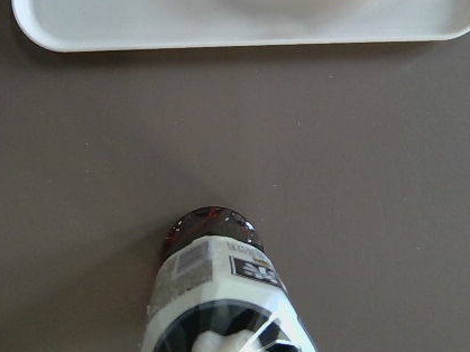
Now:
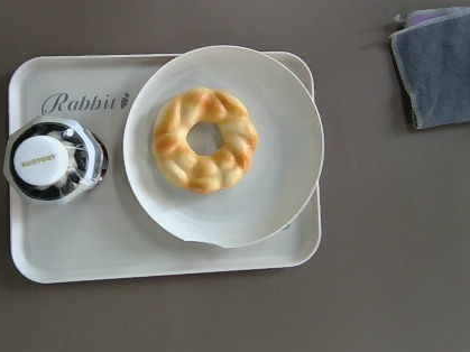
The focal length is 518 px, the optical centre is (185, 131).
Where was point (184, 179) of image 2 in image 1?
out of view
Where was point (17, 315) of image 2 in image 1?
[22, 100]
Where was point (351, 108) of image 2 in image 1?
out of view
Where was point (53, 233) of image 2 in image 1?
out of view
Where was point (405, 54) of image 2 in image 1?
out of view
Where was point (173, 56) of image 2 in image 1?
out of view
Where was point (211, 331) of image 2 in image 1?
[308, 139]
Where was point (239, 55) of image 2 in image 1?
out of view
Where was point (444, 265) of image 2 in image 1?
out of view
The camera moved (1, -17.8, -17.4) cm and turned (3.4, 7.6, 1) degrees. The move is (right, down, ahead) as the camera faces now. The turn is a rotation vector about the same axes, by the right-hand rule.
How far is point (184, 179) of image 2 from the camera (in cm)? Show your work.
Same point in image 1: out of view, so can't triangulate
Estimated depth ≈ 50.3 cm
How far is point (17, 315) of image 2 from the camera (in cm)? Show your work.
Same point in image 1: (22, 100)
Lens distortion: small
Corrected for the turn = (22, 100) rotated by (-3.4, -7.6, -1) degrees = (-57, 134)
Disparity in y = 134 − 315 = -181 px
Pixels from centre = 134 − 131 = 3 px
Depth = (focal length × move down − pixels from centre × move ahead) ÷ disparity = (518 × (-17.8) − 3 × (-17.4)) ÷ (-181) = (-9220.4 − (-52.2)) ÷ (-181) = -9168.2 ÷ (-181) = 50.7 cm
